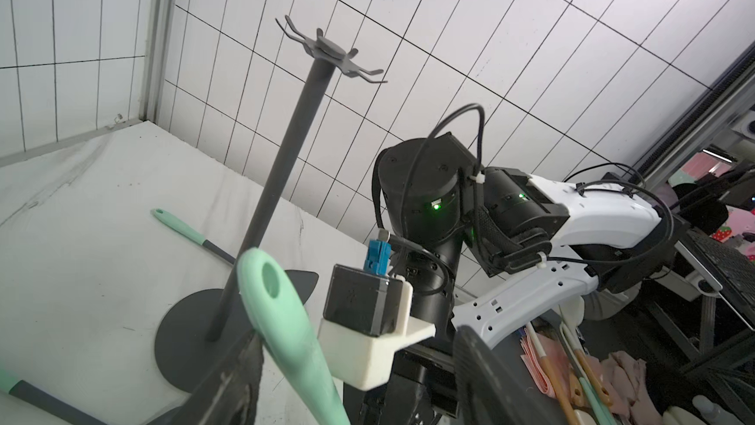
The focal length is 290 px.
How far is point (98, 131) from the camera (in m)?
0.59
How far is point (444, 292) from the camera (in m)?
0.24
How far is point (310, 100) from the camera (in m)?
0.26
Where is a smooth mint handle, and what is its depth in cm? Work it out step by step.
Location: (169, 219)
Edges: (153, 209), (203, 242)
Span in pixels = sqrt((203 - 153)^2 + (242 - 209)^2) = 60 px
Actual span: about 10.5 cm
Depth = focal length * actual span / span in pixels = 290 * 10.5 / 60 = 50.8 cm
